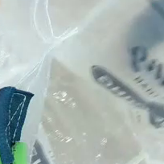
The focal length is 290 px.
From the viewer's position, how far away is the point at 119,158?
438 mm

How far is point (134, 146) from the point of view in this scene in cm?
44.5

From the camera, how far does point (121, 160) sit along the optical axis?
17.29 inches

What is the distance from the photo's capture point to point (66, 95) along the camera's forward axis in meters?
0.415

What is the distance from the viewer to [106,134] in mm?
437

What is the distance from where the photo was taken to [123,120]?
17.36 inches

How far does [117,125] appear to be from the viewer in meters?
0.441
